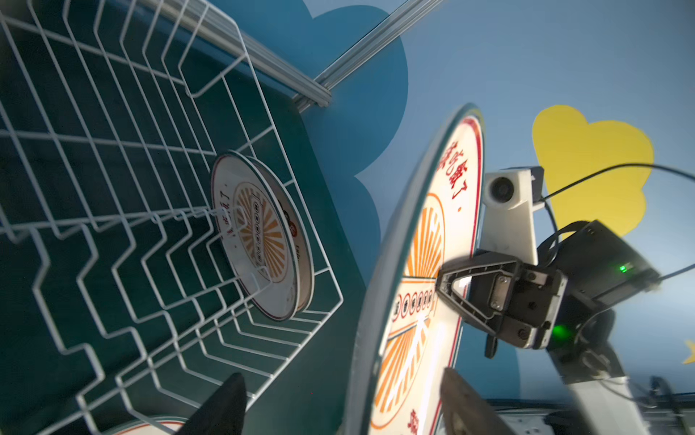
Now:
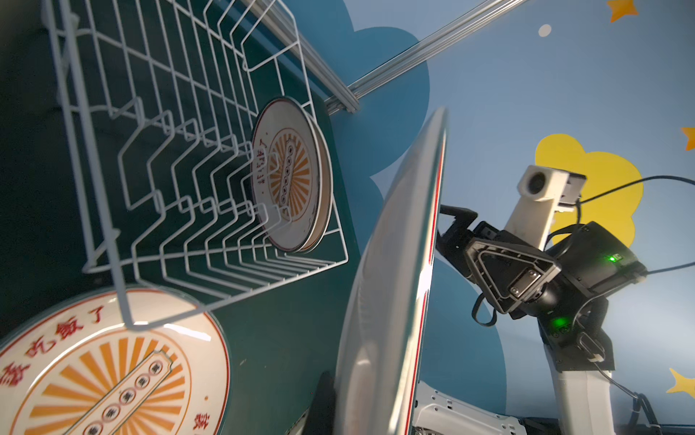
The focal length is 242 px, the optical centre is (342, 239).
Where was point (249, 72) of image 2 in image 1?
[194, 99]
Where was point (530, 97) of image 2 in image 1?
[521, 65]
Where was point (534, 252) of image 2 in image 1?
moved
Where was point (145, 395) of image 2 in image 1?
out of view
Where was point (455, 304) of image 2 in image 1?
hidden
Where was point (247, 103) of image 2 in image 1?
[198, 142]
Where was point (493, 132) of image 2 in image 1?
[484, 111]
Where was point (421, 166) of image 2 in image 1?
moved
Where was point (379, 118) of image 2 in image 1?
[356, 109]
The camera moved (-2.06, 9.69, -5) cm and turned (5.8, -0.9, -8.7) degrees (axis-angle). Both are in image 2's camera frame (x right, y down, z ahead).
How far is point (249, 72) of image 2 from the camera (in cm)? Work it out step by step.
Same point in image 1: (194, 99)
Lens distortion: small, but non-square pixels can throw off triangulation
Depth ≈ 46.7 cm
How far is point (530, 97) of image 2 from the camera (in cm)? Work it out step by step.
Same point in image 1: (521, 65)
Lens distortion: small, but non-square pixels can throw off triangulation
Depth ≈ 62.6 cm
